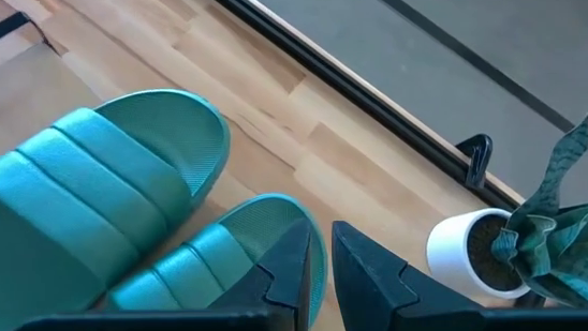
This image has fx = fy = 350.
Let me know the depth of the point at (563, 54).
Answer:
Around 191.5cm
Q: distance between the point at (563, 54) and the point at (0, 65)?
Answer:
Around 243.2cm
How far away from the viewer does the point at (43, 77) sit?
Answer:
Around 27.8cm
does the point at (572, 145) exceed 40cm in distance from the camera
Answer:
No
